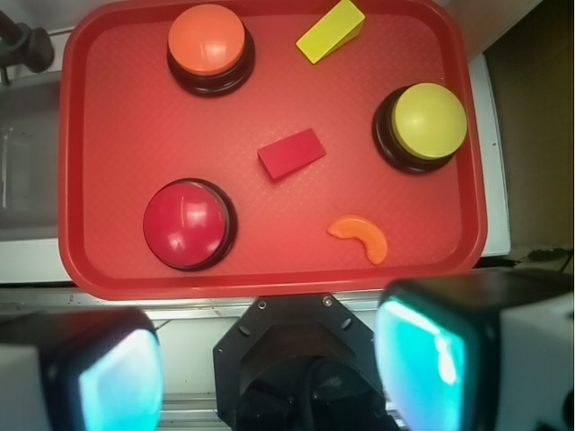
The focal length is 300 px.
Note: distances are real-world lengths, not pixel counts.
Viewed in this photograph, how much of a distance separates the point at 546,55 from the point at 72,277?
501mm

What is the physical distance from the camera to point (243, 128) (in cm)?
29.9

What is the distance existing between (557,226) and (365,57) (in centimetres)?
25.4

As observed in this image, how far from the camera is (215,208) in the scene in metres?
0.264

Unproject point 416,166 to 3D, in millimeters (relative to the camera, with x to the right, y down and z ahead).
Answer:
(136, -50, 276)

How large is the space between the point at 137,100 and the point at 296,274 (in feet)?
0.796

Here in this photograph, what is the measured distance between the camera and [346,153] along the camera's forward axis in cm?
30.0

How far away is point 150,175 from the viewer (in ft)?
0.973

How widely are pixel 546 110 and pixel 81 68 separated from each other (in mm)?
473

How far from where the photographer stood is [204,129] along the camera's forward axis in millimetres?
299

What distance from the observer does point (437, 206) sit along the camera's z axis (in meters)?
0.297

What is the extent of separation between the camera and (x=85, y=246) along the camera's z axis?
29.2 cm

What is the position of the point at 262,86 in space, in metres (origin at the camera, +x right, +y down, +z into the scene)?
(-0.011, -0.137, 0.302)

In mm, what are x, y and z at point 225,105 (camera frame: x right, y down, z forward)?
(-48, -117, 300)

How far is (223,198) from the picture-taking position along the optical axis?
275 mm

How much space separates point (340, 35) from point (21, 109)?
36.4 cm

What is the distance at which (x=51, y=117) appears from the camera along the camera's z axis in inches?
12.30

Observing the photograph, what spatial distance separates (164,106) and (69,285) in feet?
0.703
